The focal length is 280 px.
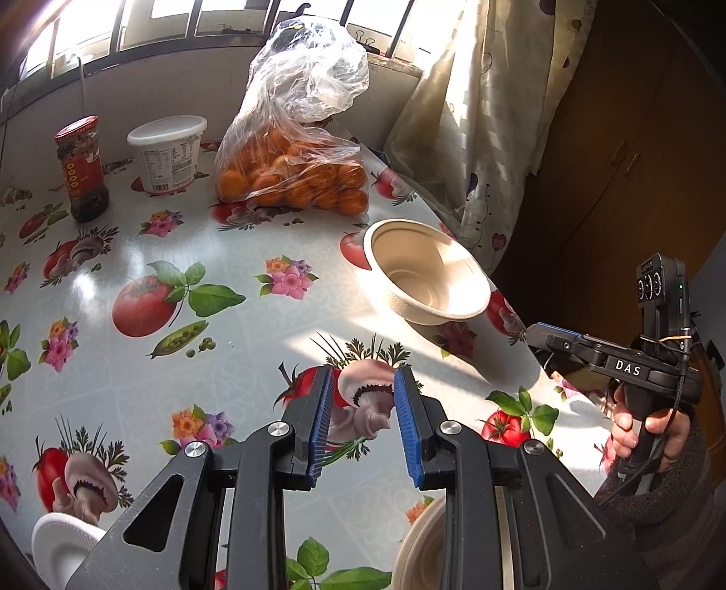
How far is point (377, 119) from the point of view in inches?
21.69

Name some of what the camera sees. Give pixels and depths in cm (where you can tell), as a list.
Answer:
- red-lidded jar (84, 168)
- beige paper bowl (429, 275): 30.7 cm
- white plate (59, 545)
- curtain (477, 114): 41.6 cm
- white tub (168, 154): 24.9 cm

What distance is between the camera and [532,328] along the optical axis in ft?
0.661

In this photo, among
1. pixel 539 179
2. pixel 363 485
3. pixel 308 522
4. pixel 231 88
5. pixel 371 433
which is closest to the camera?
pixel 308 522

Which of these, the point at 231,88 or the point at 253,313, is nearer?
the point at 253,313

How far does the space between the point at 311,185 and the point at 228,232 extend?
0.375 feet

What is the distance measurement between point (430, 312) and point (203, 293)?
0.196 metres

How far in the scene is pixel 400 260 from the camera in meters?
0.297

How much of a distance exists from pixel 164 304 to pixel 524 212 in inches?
39.21

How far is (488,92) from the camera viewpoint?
36.7cm

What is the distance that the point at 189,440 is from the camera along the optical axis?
14.7cm

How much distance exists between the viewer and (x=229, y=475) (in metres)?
0.062

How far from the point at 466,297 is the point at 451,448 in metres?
0.219

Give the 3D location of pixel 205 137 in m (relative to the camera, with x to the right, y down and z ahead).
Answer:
(-0.286, -0.307, 0.387)

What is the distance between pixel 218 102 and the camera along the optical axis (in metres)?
0.347

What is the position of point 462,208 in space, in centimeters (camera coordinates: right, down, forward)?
(21.7, -20.4, 54.5)

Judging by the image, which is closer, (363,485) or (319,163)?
(363,485)

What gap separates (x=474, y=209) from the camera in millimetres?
518
